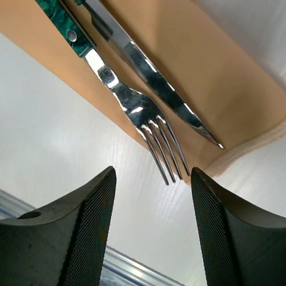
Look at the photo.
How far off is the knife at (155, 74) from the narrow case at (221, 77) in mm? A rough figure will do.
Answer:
~38 millimetres
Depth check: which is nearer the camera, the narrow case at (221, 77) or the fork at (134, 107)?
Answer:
the narrow case
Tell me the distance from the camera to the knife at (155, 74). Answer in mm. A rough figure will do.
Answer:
~137 millimetres
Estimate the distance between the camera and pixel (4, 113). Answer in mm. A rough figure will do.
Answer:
~246 millimetres
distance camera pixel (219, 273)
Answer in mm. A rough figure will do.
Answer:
~79 millimetres
